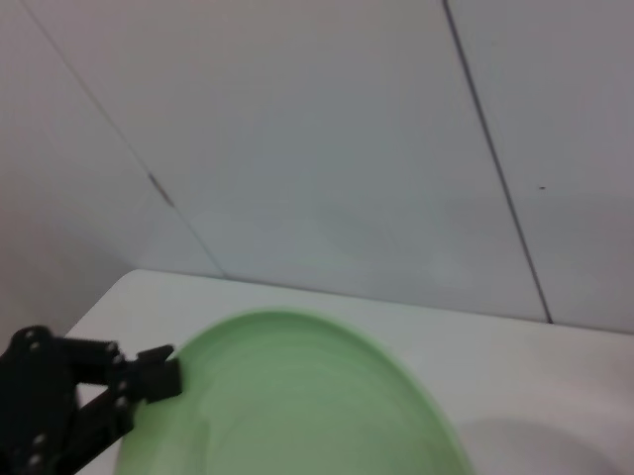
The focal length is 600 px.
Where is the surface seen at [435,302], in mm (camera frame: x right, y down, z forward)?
(100, 57, 538)

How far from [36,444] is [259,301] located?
15.75 inches

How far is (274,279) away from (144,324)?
0.633 feet

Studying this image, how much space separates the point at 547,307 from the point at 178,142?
0.357 metres

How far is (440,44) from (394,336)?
10.95 inches

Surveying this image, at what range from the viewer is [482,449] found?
0.422m

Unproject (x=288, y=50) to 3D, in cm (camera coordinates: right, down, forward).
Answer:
(-2.4, -12.9, 41.3)

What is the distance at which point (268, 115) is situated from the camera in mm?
471

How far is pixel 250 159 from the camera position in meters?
0.528

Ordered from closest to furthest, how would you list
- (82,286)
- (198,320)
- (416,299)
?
(416,299) → (198,320) → (82,286)

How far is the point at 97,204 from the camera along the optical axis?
2.530 feet

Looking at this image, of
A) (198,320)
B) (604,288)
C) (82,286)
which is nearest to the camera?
(604,288)

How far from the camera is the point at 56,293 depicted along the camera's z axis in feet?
3.821

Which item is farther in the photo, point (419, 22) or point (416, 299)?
point (416, 299)

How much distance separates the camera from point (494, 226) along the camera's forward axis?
431mm

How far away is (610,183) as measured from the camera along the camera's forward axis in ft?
1.171

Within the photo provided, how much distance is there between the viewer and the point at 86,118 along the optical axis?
628 millimetres

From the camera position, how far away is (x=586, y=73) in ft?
1.040

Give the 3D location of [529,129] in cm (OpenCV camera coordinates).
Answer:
(12.2, -6.5, 35.9)

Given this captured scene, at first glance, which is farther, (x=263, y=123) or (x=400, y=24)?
(x=263, y=123)

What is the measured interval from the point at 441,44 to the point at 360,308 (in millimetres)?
304

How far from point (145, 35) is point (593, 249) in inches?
14.65
